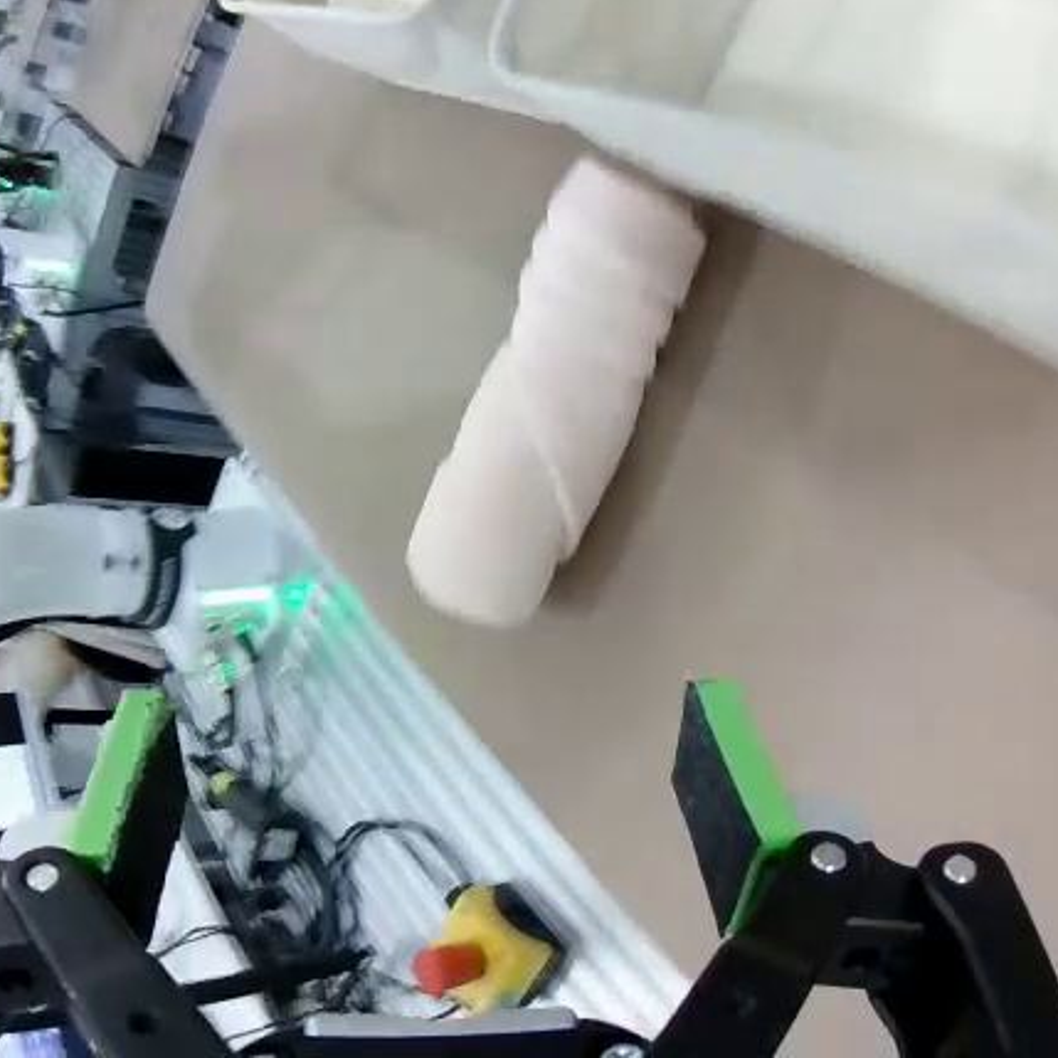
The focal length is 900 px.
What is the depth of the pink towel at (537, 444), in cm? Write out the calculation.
True size ≈ 20.9 cm
Edges: (465, 618), (645, 185)
Apparent size = √((645 − 465)² + (618 − 185)²) = 469 px
Distance = focal length × true size ÷ apparent size = 900 × 20.9 ÷ 469 = 40.1 cm
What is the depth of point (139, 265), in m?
1.88
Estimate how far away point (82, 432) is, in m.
2.09
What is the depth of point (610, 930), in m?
0.57
